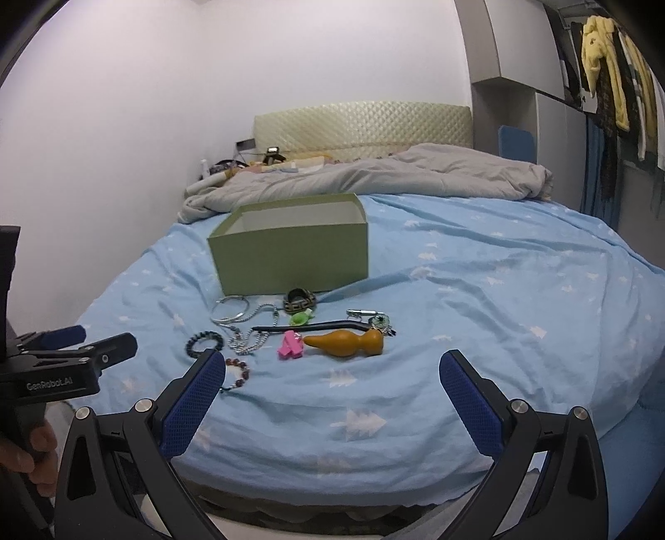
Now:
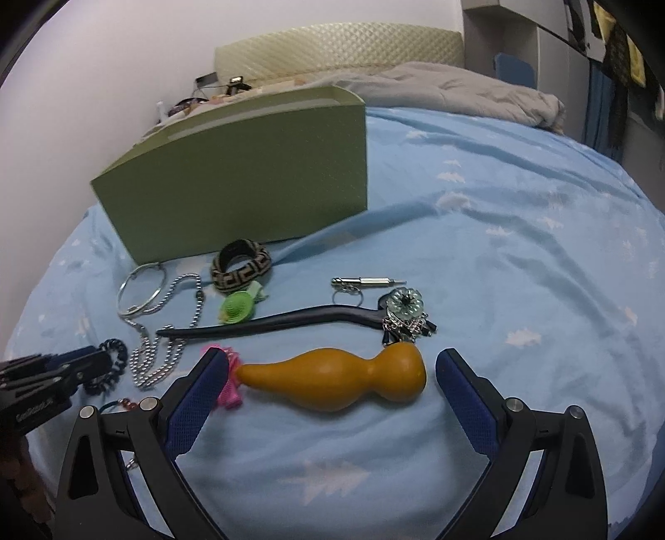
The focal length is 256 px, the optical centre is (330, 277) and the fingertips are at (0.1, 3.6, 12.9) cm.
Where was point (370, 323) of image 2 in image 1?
[363, 329]
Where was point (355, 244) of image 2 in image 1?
[361, 295]
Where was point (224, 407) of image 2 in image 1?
[293, 357]
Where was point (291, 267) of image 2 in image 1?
[327, 304]
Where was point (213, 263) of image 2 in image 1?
[284, 298]
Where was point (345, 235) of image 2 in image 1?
[355, 291]
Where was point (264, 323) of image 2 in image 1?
[312, 327]
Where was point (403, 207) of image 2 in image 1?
[390, 276]
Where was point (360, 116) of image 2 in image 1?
[364, 228]
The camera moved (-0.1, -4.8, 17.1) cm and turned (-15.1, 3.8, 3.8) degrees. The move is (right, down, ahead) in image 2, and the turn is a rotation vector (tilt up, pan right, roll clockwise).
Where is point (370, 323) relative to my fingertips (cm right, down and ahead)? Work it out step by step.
In image 1: (363, 329)
Lens distortion: small
With the camera's turn undone = (363, 329) rotated by (15.1, -3.8, -3.8) degrees = (346, 259)
Shift in y = 259 - 323 = -64 px
Pixels from centre = 259 - 277 = -18 px
Depth = (focal length × move down - pixels from centre × move ahead) / shift = (256 × (-4.8) - (-18) × 17.1) / (-64) = (-1228.8 - (-307.8)) / (-64) = -921 / (-64) = 14.4 cm
Right of the camera = (x - centre x) × depth / focal length = (370 - 330) × 14.4 / 256 = 2.2 cm
Down from the camera = (y - centre y) × depth / focal length = (323 - 277) × 14.4 / 256 = 2.6 cm
Offset = (right, down, depth) - fingertips = (2.2, 2.6, 14.4) - (0.1, 3.6, 12.9) = (2.1, -1.0, 1.5) cm
Between the fingers? no
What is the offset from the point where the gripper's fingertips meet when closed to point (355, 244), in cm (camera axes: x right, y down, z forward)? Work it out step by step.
In image 1: (361, 295)
Lens distortion: too large to triangulate
Depth by eye ≈ 19.7 cm
Right of the camera = (x - centre x) × depth / focal length = (355 - 330) × 19.7 / 256 = 1.9 cm
Down from the camera = (y - centre y) × depth / focal length = (244 - 277) × 19.7 / 256 = -2.5 cm
Offset = (right, down, depth) - fingertips = (1.9, -2.5, 19.7) - (0.1, 3.6, 12.9) = (1.8, -6.1, 6.8) cm
Between the fingers? no
